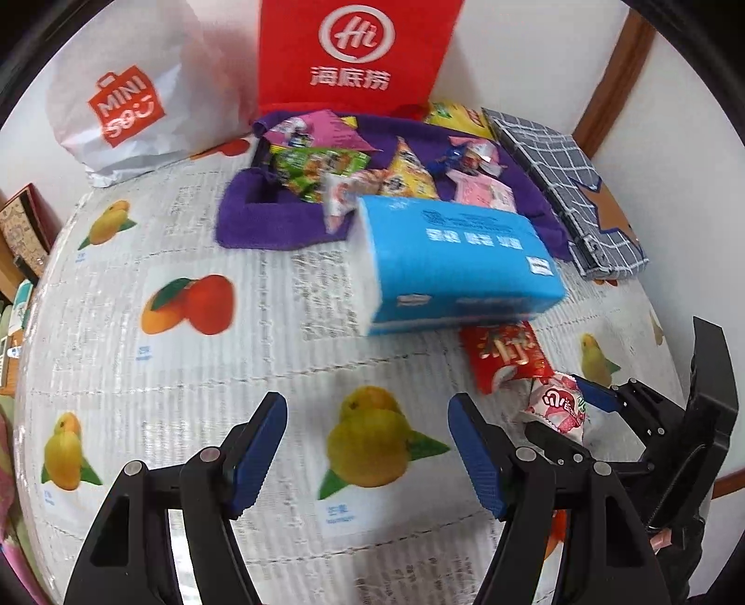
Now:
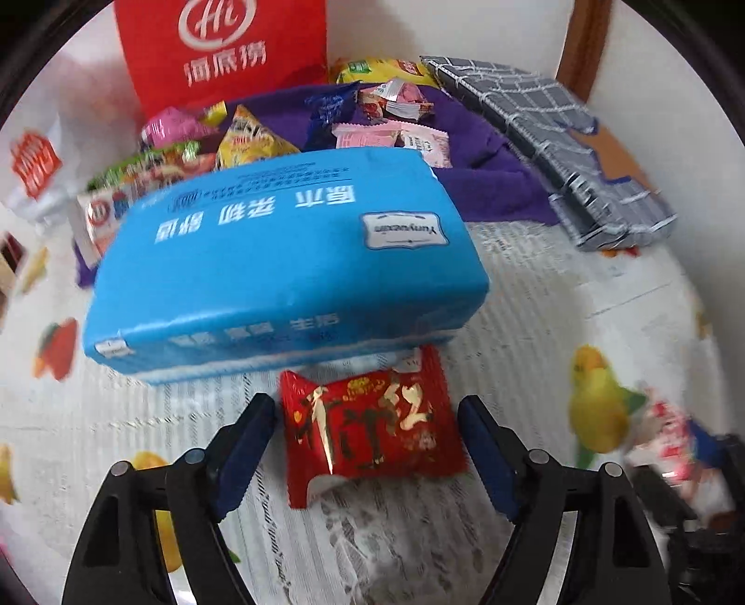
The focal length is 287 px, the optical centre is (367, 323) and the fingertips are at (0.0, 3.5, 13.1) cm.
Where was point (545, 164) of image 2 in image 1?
[570, 222]
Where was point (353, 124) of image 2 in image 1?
[460, 171]
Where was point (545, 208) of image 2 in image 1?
[566, 251]
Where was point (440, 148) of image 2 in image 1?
[512, 202]
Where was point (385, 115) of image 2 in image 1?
[478, 169]
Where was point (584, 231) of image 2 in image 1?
[586, 267]
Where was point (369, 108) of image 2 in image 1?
[467, 160]
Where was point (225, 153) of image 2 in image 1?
[408, 179]
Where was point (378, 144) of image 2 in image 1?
[485, 196]
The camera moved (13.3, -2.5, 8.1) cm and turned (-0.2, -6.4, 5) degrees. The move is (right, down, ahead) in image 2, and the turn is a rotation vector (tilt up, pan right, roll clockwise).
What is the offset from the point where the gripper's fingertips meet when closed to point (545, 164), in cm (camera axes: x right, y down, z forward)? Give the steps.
Same point in image 1: (570, 222)
Lens distortion: too large to triangulate
Depth by eye ≈ 17.0 cm
Right of the camera ≈ 14.3 cm
Down from the camera ≈ -12.7 cm
Offset = (right, down, depth) − fingertips = (14.3, -12.7, 17.0) − (0.0, 3.5, 13.1) = (14.3, -16.2, 3.9) cm
Would the fingertips close on that exact spot? no
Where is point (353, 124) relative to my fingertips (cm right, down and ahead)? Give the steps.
Same point in image 1: (460, 171)
Lens distortion: too large to triangulate
Depth by eye ≈ 19.6 cm
Right of the camera ≈ -1.2 cm
Down from the camera ≈ -16.6 cm
Offset = (right, down, depth) − fingertips = (-1.2, -16.6, 19.6) − (0.0, 3.5, 13.1) = (-1.2, -20.1, 6.5) cm
Would the fingertips close on that exact spot? no
